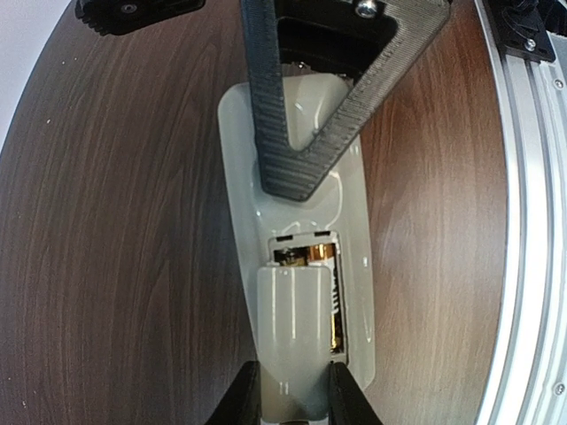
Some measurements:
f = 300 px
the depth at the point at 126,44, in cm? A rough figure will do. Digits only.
30
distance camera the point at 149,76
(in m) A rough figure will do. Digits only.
0.28
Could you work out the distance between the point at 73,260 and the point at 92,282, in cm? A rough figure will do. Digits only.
4
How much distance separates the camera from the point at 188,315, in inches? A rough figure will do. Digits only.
9
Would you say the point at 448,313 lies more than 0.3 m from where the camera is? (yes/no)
No
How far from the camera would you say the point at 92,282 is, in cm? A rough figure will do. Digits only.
25
